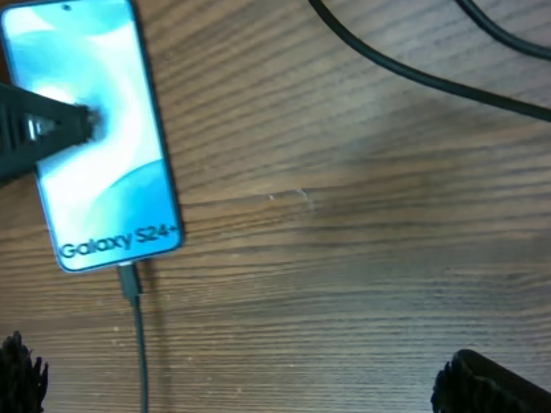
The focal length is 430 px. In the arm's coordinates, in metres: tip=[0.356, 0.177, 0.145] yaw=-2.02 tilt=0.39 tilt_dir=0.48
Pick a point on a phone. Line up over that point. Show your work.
Phone: at (73, 37)
Spot straight below the gripper: (338, 222)
Error right in the image ≈ -0.156 m
Error up in the image ≈ 0.103 m
Image right, in the arm's axes = (cos(yaw), sin(yaw)) = (cos(-2.02), sin(-2.02)) = (-0.434, -0.901)
Image up, in the arm's axes = (-sin(yaw), cos(yaw)) = (0.901, -0.434)
Move = error right × image right + error up × image up = -0.156 × (-0.434, -0.901) + 0.103 × (0.901, -0.434) = (0.161, 0.096) m
Goal = tip + move = (0.356, 0.177) + (0.161, 0.096) = (0.517, 0.273) m
Distance to move = √(0.161² + 0.096²) = 0.187 m
Already lined up (within 0.02 m)? 0.187 ≥ 0.02, so no
